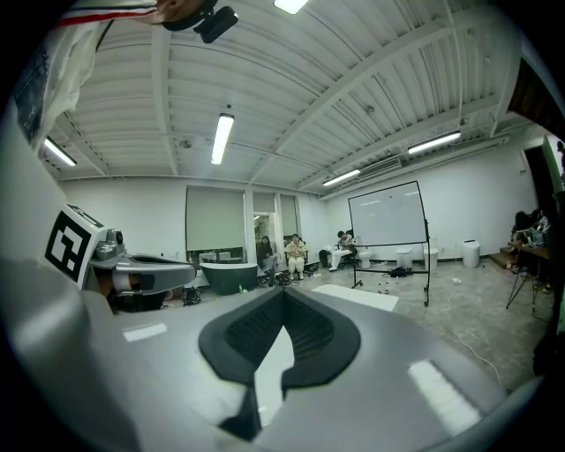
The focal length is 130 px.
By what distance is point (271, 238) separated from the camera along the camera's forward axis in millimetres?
4064

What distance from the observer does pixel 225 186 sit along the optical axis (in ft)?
11.074

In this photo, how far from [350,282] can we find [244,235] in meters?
2.903

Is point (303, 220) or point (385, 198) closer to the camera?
point (385, 198)

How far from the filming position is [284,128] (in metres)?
1.928

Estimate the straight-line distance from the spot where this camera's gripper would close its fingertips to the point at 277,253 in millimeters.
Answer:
3942

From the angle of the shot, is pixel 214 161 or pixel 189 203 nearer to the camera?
pixel 214 161

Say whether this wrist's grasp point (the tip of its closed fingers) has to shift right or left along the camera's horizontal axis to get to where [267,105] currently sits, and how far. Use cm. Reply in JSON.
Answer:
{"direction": "left", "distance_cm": 23.1}

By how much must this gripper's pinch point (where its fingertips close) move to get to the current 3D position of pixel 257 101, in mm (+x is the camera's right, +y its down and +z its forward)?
(-349, -1647, 1251)

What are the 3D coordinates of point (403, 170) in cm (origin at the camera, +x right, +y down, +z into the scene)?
(299.1, -131.1, 254.3)

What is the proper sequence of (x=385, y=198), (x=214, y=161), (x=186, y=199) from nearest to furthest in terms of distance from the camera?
(x=385, y=198), (x=214, y=161), (x=186, y=199)

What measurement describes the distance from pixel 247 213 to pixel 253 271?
63.83 inches

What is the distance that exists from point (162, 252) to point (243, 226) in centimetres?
211.5

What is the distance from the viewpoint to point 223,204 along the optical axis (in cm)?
339.5

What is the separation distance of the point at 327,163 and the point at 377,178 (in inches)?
59.18

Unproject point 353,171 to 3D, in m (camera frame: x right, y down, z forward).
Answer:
(1.678, -1.251, 2.911)

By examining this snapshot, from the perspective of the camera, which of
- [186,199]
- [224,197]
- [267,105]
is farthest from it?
[224,197]

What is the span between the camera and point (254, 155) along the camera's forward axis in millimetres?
2641

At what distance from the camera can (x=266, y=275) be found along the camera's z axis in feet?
10.909

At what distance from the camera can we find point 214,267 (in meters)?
2.562

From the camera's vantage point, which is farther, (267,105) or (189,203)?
(189,203)

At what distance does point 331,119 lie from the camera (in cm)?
173.6

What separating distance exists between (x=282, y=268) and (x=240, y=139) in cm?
344.0

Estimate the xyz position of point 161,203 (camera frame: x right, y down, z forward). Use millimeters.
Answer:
(-2893, -462, 2467)

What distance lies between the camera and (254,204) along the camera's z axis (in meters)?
3.838

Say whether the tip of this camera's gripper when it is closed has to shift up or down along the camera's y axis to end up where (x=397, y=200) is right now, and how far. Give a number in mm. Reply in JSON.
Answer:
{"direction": "up", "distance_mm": 384}

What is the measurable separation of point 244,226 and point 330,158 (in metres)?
2.869
